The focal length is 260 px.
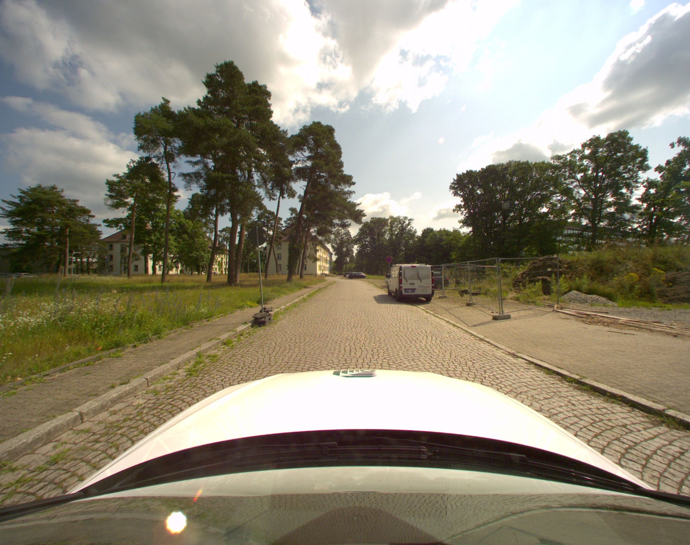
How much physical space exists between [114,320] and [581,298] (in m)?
16.0

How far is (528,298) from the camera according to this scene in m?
12.1

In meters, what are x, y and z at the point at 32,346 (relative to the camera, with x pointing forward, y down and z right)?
(4.12, 1.12, -4.79)

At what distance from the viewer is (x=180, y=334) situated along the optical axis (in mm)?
6171

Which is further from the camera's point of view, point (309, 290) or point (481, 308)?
point (309, 290)

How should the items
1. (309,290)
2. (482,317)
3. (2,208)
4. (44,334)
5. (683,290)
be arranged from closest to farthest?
(44,334), (482,317), (683,290), (309,290), (2,208)

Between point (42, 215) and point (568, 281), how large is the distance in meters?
60.9

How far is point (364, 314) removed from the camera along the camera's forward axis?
8.83 metres

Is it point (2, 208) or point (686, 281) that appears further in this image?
point (2, 208)

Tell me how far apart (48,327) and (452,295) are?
16234 mm

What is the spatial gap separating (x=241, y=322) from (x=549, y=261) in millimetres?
17318

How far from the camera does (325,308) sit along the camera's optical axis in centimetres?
1077

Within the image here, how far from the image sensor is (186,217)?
57547 mm

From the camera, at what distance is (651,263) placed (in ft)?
42.9

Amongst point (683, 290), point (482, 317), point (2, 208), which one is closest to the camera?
point (482, 317)

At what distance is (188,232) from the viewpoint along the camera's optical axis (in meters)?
58.2

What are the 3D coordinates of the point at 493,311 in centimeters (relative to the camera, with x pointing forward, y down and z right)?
(963, 142, 555)

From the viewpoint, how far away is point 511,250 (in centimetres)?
6165

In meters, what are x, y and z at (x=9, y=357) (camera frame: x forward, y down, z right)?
(3.68, 1.14, -4.58)

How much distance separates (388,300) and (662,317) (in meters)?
9.33

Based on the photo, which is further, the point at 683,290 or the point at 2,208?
the point at 2,208

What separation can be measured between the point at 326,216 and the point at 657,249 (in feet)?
73.2

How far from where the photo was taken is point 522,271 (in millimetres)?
17757
